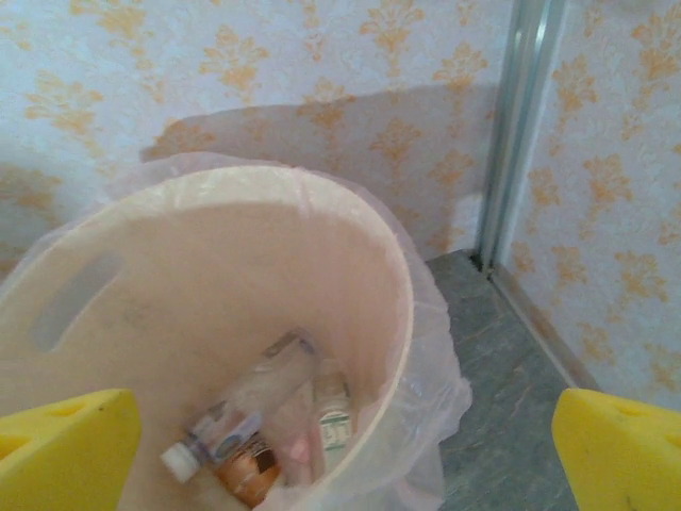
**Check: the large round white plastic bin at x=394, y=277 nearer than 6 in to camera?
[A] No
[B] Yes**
A

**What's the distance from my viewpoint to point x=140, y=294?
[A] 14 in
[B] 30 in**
A

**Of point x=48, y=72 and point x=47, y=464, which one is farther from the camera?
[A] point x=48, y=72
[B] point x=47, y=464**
A

